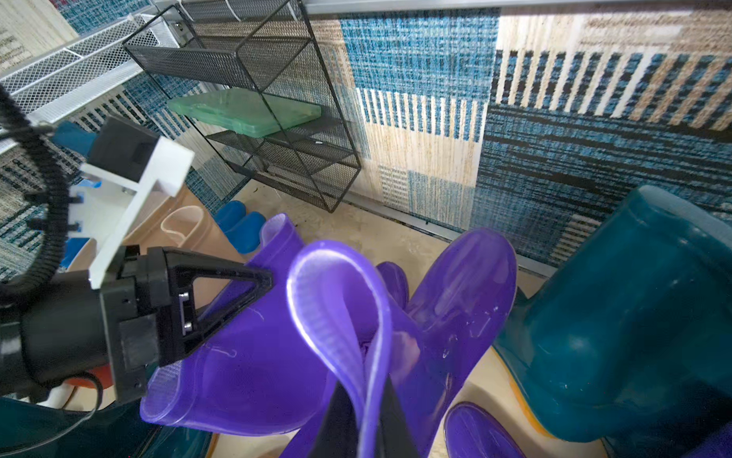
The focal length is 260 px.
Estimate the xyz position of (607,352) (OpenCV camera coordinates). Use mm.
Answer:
(223, 106, 248)

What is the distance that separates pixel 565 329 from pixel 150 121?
0.822 metres

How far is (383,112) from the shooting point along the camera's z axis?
1.482 ft

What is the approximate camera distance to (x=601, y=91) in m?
0.279

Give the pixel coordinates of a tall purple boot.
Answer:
(333,296)

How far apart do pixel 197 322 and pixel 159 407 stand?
50 millimetres

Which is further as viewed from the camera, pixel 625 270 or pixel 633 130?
pixel 633 130

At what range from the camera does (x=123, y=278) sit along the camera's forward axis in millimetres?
150

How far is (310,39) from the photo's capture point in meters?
0.368

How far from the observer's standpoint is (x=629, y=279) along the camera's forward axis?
230 millimetres

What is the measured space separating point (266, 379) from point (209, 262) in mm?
116

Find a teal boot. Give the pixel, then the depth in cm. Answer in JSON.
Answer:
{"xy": [643, 321], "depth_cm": 22.2}

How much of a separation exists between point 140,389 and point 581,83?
44.3 centimetres

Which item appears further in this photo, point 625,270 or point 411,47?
point 411,47

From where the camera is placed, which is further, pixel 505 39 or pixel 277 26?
pixel 277 26

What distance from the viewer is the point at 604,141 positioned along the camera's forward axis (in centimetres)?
31.0

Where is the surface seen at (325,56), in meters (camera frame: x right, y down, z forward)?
(-0.066, -0.263, 0.431)

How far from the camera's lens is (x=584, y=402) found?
28.3cm

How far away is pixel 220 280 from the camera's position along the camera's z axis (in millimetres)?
228
